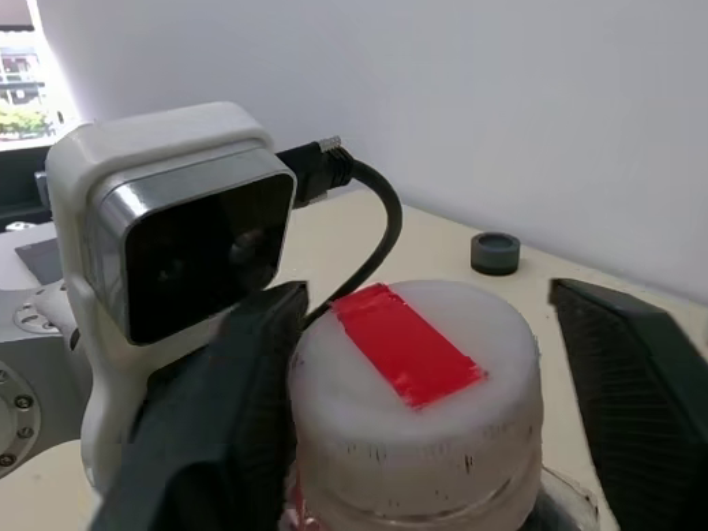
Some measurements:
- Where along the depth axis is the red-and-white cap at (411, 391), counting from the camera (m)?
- Approximately 0.079 m.
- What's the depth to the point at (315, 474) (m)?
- Approximately 0.083 m.
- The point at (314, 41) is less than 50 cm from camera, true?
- No.
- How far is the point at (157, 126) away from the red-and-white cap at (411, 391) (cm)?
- Approximately 7.7 cm.
